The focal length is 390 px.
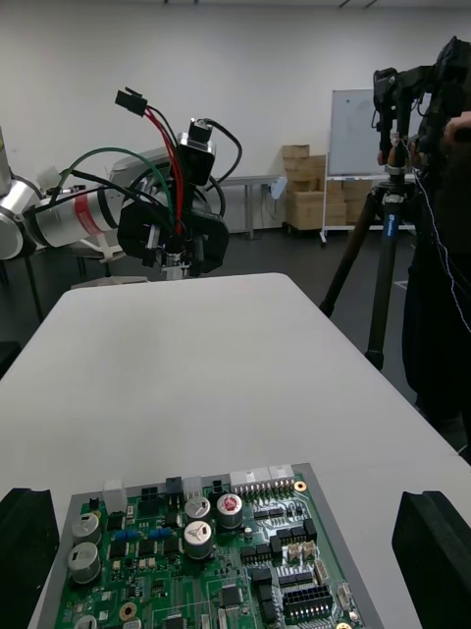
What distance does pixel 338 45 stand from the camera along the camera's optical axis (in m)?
4.308

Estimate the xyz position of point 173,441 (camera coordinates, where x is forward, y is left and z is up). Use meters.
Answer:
(0.558, 0.082, -0.183)

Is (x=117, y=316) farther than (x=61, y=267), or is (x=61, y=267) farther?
(x=61, y=267)

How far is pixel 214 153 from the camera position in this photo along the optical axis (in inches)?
15.34

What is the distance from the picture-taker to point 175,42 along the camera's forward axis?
406.8 centimetres

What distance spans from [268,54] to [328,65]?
70.9 centimetres

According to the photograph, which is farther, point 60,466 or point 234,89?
point 234,89

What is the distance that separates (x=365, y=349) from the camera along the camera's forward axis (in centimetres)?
226.6

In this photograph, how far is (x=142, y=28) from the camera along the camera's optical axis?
3.997m

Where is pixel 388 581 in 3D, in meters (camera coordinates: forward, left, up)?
(0.364, -0.151, -0.254)

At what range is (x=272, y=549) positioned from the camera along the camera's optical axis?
0.244 metres

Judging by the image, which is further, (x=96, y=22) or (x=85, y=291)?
(x=96, y=22)

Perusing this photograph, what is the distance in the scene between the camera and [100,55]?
13.196ft

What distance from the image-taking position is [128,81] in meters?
4.115

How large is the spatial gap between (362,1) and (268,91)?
53.01 inches

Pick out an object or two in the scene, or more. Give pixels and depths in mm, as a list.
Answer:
- board (206,564): 243 mm
- black plug (130,99): 324 mm

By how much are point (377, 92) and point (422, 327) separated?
0.783 metres

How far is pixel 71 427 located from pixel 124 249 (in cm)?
32.6
